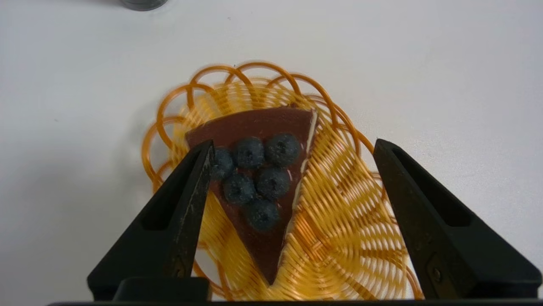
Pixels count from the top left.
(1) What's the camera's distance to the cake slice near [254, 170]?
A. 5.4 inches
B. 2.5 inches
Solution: A
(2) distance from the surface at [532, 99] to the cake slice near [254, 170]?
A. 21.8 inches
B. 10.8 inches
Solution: B
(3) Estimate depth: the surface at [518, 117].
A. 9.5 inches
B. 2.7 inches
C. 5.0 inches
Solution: A
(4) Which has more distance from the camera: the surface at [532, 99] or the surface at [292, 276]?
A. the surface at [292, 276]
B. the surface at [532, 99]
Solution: B
